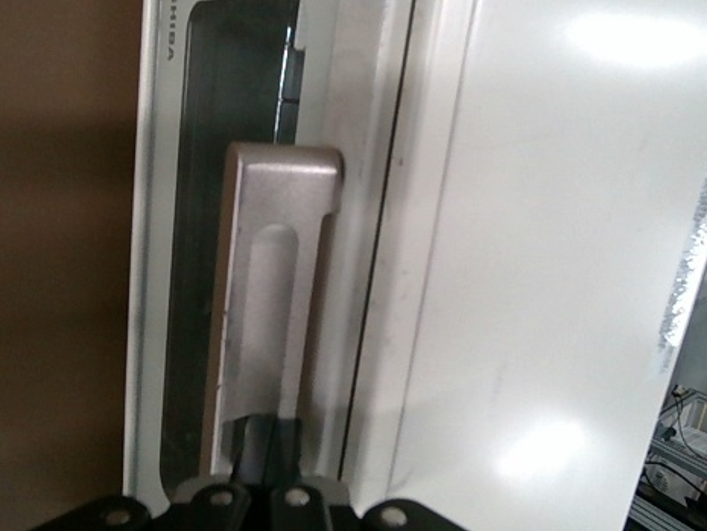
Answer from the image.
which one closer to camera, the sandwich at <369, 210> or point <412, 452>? There isn't a sandwich in this view.
